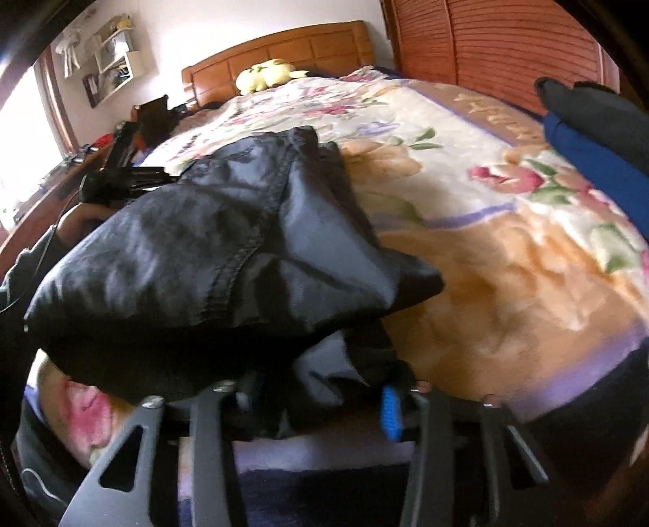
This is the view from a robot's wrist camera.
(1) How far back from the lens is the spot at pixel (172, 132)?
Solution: 47.2 in.
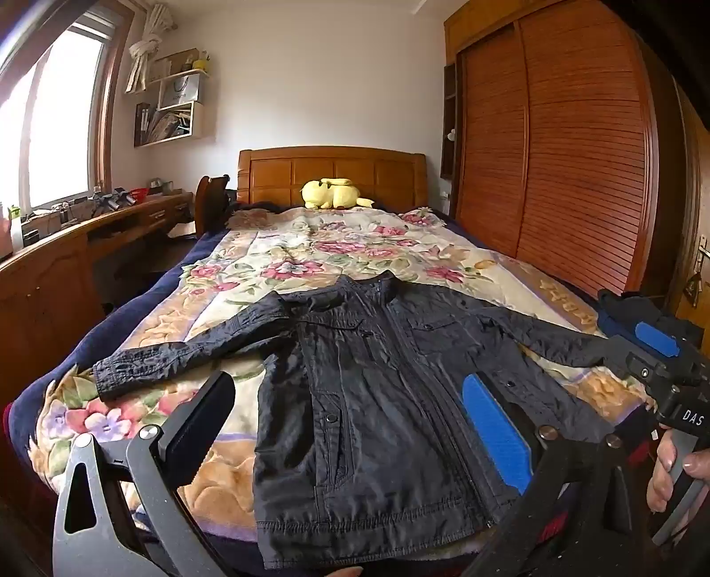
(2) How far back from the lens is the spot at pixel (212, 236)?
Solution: 46.8 in.
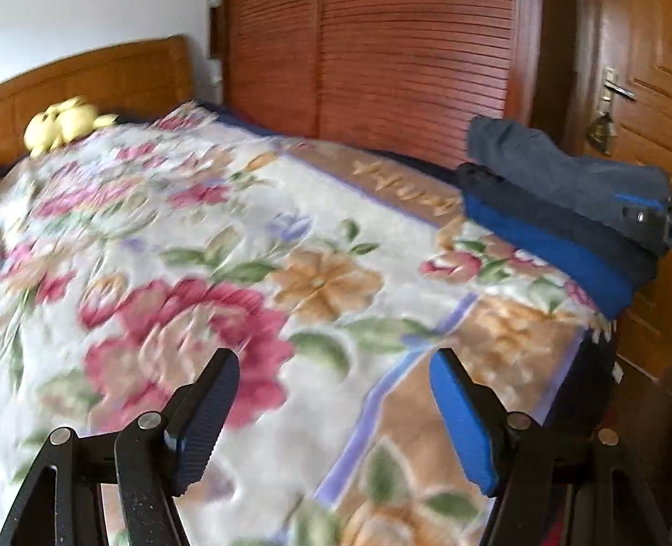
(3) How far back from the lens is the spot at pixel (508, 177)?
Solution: 17.5 in.
